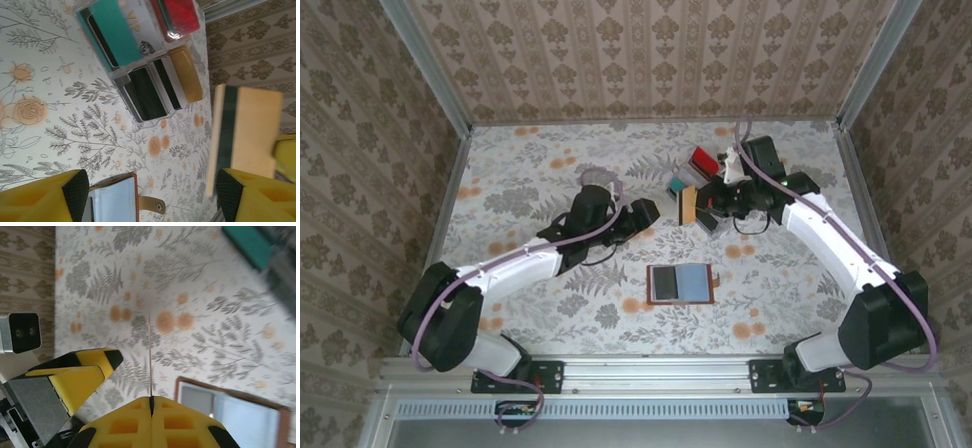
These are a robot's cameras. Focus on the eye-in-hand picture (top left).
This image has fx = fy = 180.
forward distance from fingertips along the gripper's pointing direction to the rack at <121, 85> (cm)	19.2
the tan card at <252, 134> left or right of hand	right
sensor-to-tan card at <252, 134> distance (cm)	13.8
